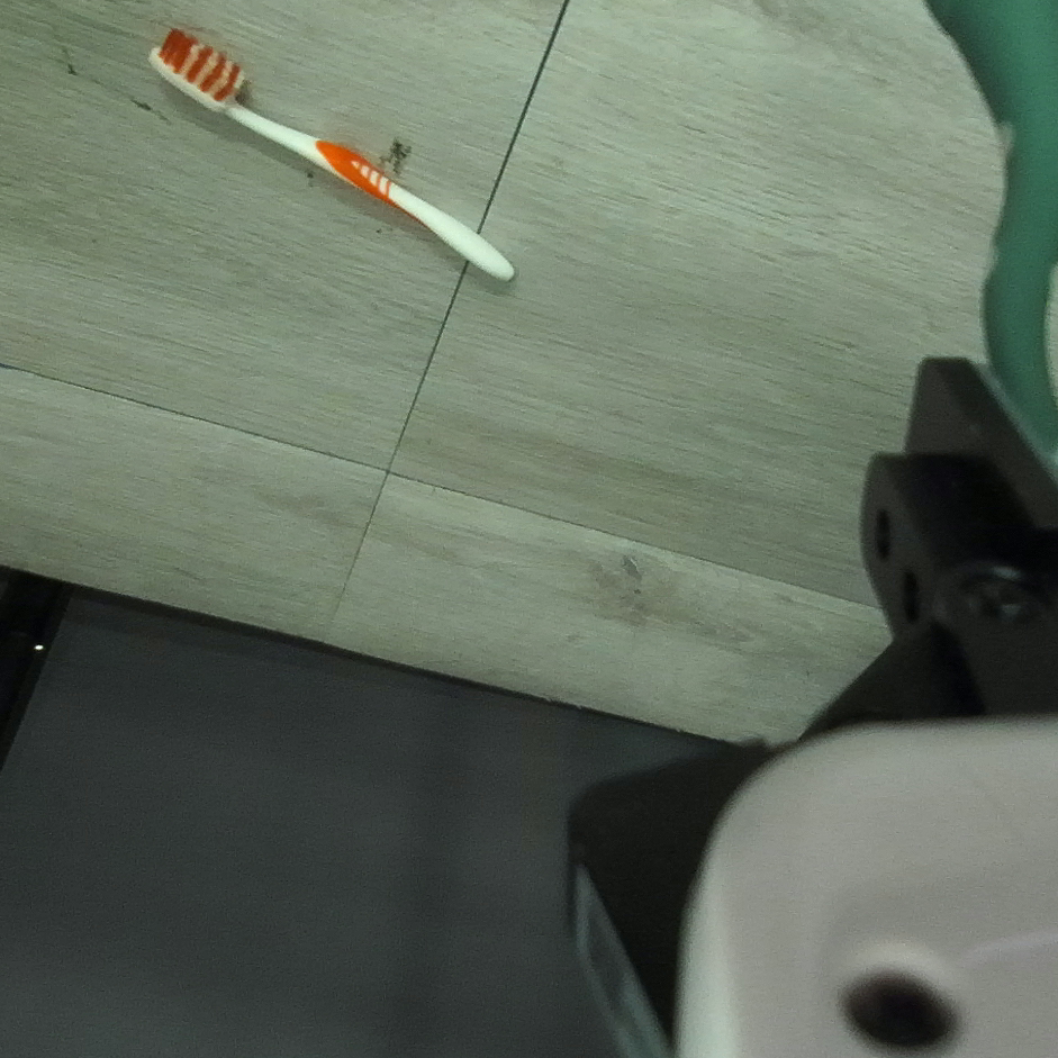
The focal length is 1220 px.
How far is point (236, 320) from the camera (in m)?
0.532
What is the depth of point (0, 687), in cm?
72.9
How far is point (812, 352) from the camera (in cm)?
52.5
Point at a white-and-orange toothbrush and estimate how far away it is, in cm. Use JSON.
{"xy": [191, 61], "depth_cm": 43.3}
